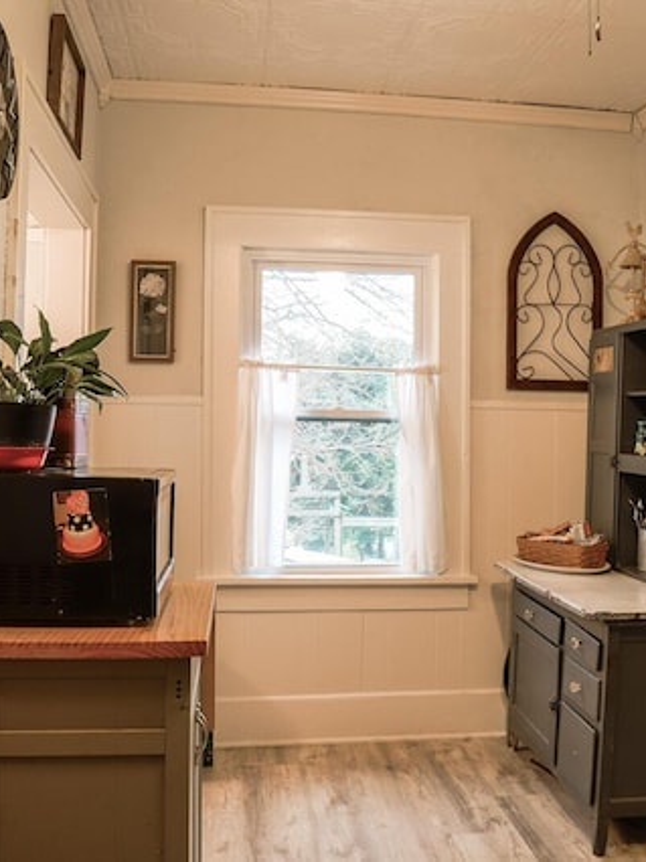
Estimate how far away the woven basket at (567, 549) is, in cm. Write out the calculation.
Edges: (516, 548), (608, 554)
True size ≈ 35.5 cm
Apparent size = √((608 - 516)² + (554 - 548)²) = 92 px
Focal length ≈ 790 px
Distance from the camera = focal length × true size / apparent size = 790 × 35.5 / 92 = 304.8 cm
